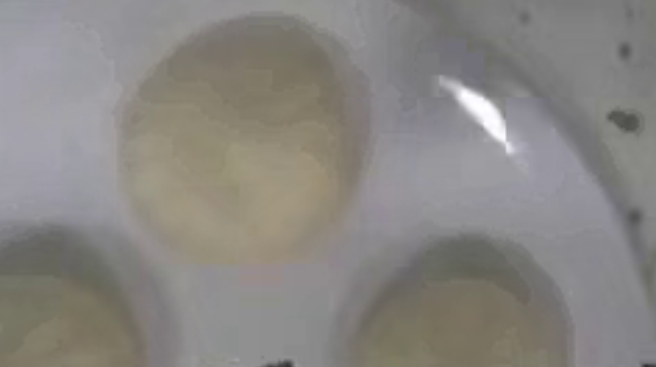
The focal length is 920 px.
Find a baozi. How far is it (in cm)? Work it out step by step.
Position in the image: (246, 143)
Endpoints: (129, 202), (348, 93)
Apparent size = sqrt((348 - 129)**2 + (202 - 93)**2) = 245 px
Actual size ~ 8.5 cm
Depth = focal length * actual size / apparent size = 920 * 8.5 / 245 = 31.9 cm
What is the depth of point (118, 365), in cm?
30.8
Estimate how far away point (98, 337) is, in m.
0.31
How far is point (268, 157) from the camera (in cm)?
32.7
